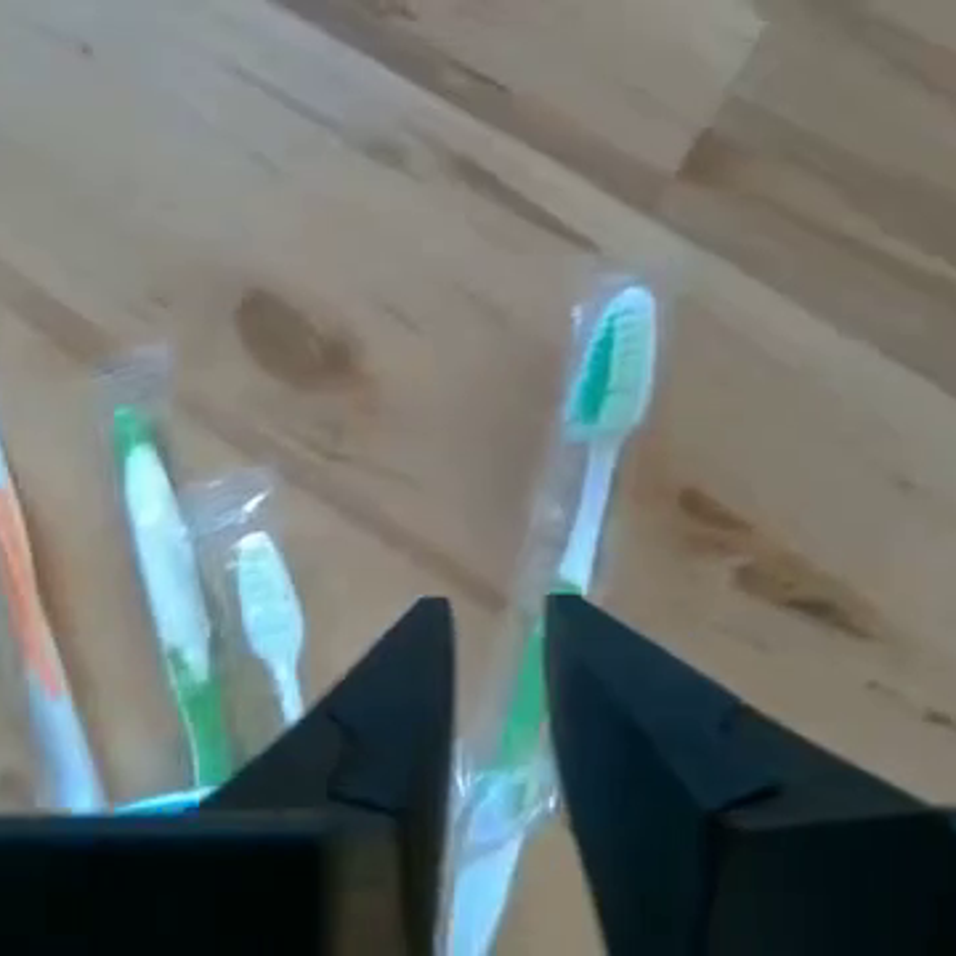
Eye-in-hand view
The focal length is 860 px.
left/right distance from the fingertips to the green-headed wrapped toothbrush @ x=612, y=378
Right by 2.8 cm.
How far should the end effector advance along its axis to be level with the green-headed wrapped toothbrush @ x=612, y=378?
About 8.3 cm.
To center the gripper's aim on the green-headed wrapped toothbrush @ x=612, y=378, which vertical direction in the camera picture?
Up.
